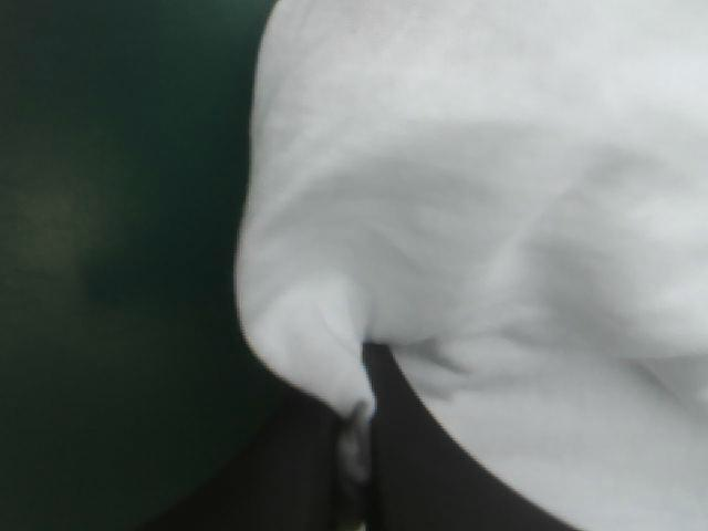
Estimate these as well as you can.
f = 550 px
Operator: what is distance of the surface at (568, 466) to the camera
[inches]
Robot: about 5.0 inches
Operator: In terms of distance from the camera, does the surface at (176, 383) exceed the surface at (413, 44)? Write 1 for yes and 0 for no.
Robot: 1
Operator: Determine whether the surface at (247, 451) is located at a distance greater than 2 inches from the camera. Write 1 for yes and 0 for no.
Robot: 1
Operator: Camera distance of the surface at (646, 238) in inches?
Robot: about 4.0 inches
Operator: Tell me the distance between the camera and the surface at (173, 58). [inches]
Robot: about 3.6 inches
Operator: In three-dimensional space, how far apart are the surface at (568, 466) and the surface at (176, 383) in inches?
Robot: about 3.5 inches
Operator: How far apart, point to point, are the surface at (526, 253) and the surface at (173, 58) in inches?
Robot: about 2.9 inches
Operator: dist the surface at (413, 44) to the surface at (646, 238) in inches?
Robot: about 2.2 inches
